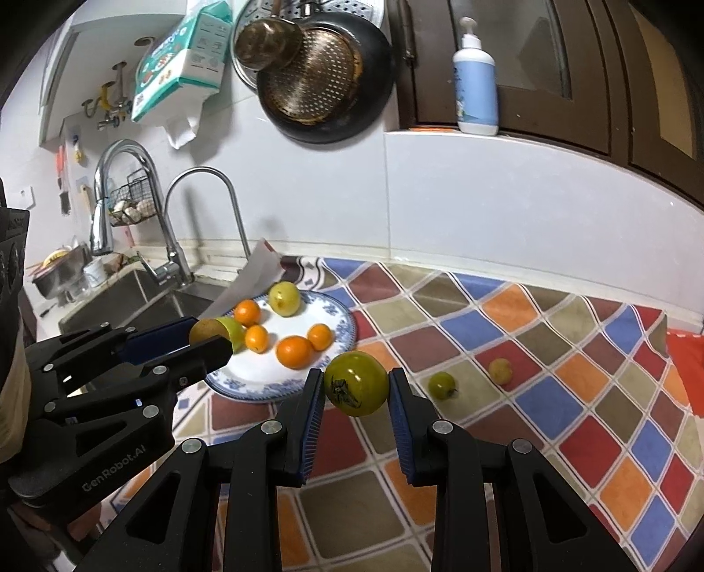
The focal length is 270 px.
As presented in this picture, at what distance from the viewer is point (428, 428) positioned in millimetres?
75

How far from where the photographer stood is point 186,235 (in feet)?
2.07

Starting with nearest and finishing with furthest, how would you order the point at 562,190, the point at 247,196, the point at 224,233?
the point at 562,190
the point at 247,196
the point at 224,233

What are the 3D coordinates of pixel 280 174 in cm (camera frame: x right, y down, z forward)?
(-13.2, -22.6, 42.7)

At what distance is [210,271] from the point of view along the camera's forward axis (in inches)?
22.97

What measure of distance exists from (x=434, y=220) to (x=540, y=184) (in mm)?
169

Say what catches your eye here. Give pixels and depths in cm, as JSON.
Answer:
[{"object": "small yellow fruit", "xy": [500, 370], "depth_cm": 25.3}, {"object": "plate", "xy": [260, 374], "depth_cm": 30.1}, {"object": "small green tomato", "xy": [442, 384], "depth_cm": 24.7}, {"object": "colourful checkered mat", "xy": [550, 396], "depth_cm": 23.1}]

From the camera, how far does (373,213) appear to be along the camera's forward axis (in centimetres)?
40.7

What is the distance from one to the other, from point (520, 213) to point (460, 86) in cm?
19.5

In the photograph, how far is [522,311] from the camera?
1.123 ft

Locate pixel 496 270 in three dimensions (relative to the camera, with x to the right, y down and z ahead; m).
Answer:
(0.212, -0.050, 0.368)

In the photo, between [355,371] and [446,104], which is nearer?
[355,371]

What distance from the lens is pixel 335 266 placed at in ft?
1.47

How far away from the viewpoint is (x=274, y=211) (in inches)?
18.77

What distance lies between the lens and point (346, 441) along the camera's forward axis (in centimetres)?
22.7

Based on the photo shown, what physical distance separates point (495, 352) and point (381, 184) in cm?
28.3

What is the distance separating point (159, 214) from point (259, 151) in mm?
281

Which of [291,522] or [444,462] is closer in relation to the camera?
[444,462]
